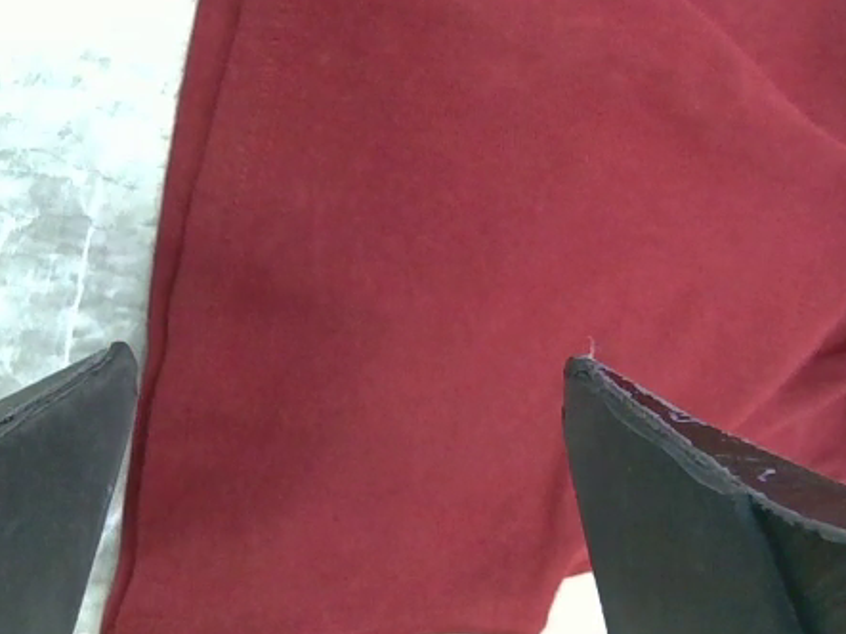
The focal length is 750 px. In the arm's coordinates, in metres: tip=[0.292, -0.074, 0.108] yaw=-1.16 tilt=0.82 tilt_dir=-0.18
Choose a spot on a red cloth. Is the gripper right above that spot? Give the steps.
Red cloth: pixel (545, 90)
Where the gripper would land: (201, 279)
Gap right in the image ≈ 0.130 m
Gap up in the image ≈ 0.058 m
Image right, in the arm's axes = (cos(yaw), sin(yaw)) = (cos(-1.16), sin(-1.16)) = (0.399, -0.917)
Image up, in the arm's axes = (-sin(yaw), cos(yaw)) = (0.917, 0.399)
Move = gap right · image right + gap up · image up = 0.130 · (0.399, -0.917) + 0.058 · (0.917, 0.399) = (0.105, -0.096) m
Target = tip + move = (0.292, -0.074) + (0.105, -0.096) = (0.397, -0.170) m
Distance to move = √(0.105² + (-0.096)²) = 0.142 m
Lined up (within 0.02 m)? 0.142 ≥ 0.02, so no
